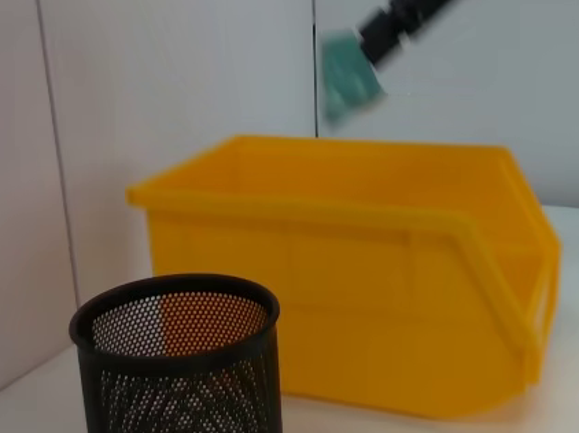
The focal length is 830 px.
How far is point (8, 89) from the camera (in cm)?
46.0
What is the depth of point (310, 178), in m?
0.544
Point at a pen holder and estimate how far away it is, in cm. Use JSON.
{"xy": [198, 340], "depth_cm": 37.7}
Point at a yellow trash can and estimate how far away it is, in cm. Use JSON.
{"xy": [408, 258], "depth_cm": 40.3}
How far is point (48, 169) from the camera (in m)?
0.498
